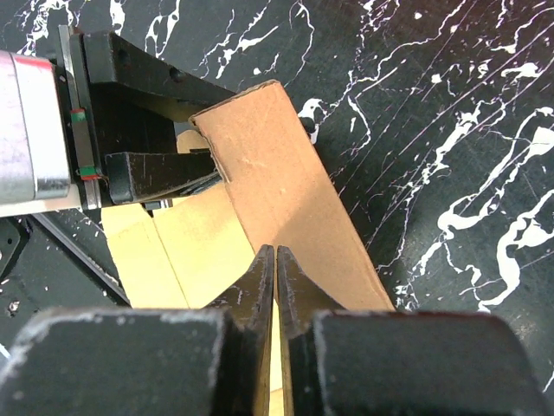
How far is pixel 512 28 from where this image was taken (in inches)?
8.87

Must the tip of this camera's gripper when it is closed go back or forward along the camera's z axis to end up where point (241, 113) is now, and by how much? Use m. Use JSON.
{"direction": "forward", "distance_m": 0.023}

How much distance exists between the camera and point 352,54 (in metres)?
0.26

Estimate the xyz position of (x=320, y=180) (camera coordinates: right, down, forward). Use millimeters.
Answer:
(20, -15, 165)

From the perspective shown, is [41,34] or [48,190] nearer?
[48,190]

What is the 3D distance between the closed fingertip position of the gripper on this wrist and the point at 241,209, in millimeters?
31

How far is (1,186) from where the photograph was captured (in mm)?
113

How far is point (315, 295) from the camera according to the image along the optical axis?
0.09 meters

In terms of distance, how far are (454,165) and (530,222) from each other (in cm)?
6.0

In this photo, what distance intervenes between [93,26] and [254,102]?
10.04 inches

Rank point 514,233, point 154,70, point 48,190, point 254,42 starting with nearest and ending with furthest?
point 48,190, point 154,70, point 514,233, point 254,42

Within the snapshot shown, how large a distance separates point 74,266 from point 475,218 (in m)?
0.35

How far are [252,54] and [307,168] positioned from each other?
0.519 feet

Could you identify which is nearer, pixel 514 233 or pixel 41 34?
pixel 514 233

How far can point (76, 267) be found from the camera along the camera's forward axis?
32.0cm

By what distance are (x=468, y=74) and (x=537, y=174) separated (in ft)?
0.27

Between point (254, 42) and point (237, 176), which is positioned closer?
point (237, 176)

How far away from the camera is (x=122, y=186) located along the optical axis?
145mm

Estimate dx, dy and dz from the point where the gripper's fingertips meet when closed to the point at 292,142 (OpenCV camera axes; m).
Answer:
(0.008, -0.054, 0.020)

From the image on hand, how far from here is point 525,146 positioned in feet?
0.73

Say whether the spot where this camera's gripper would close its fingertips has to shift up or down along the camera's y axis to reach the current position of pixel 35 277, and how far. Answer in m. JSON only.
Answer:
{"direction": "down", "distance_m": 0.046}

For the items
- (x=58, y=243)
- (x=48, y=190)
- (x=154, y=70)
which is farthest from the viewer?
(x=58, y=243)

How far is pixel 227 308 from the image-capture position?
8.1cm

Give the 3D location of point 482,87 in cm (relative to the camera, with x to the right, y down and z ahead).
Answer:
(13.8, -8.5, 23.0)

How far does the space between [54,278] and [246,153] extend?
0.896 feet

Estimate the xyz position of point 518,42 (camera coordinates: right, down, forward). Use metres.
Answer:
(0.159, -0.113, 0.224)

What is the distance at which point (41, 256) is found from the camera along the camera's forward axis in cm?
33.1
